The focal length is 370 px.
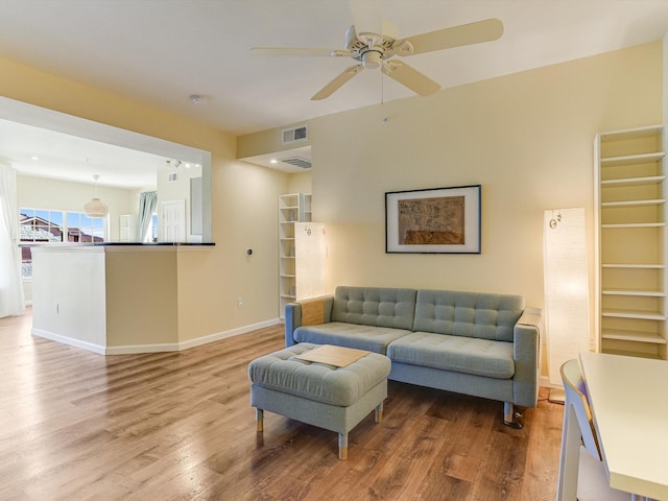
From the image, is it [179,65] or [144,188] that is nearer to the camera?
[179,65]

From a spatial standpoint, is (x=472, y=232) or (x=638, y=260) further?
(x=472, y=232)

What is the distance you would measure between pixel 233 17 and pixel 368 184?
2.17 m

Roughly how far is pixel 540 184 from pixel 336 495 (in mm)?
2990

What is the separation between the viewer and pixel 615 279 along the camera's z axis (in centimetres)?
301

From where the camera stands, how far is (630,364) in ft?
4.78

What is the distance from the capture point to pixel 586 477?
1196 mm

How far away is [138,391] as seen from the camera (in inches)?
124

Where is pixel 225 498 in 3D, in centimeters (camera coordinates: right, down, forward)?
(-54, 123, 181)

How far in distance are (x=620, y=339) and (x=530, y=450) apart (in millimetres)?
1395

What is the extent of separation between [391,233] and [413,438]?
2.18m

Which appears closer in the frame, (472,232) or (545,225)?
(545,225)

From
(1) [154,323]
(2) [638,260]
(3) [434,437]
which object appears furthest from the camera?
(1) [154,323]

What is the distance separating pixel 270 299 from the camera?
19.0 ft

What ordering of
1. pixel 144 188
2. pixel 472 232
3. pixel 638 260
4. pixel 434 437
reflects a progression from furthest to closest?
pixel 144 188, pixel 472 232, pixel 638 260, pixel 434 437

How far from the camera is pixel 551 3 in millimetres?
2391

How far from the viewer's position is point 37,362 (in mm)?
3912

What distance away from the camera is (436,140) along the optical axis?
3.77 meters

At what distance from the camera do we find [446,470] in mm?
2051

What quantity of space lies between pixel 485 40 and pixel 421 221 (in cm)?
208

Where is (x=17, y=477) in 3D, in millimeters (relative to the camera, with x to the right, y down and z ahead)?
(-1719, 1232, 1981)

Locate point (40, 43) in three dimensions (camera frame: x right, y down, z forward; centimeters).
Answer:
(-227, -160, 282)

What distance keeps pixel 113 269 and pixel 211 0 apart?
3.11m
